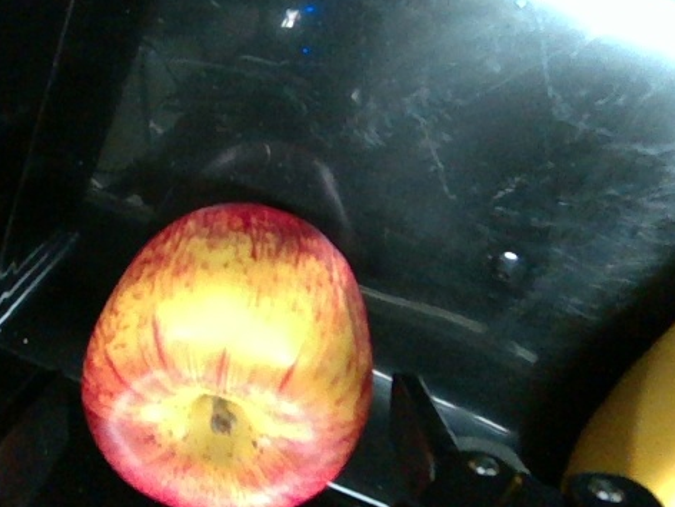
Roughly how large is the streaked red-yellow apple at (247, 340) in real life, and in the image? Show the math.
Real size ≈ 7.6 cm
Edge pixels: (166, 504), (307, 222)
Size in the image = sqrt((307 - 166)^2 + (504 - 222)^2) = 315 px
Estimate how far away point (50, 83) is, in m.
0.17
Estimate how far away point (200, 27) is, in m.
0.16
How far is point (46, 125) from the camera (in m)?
0.17
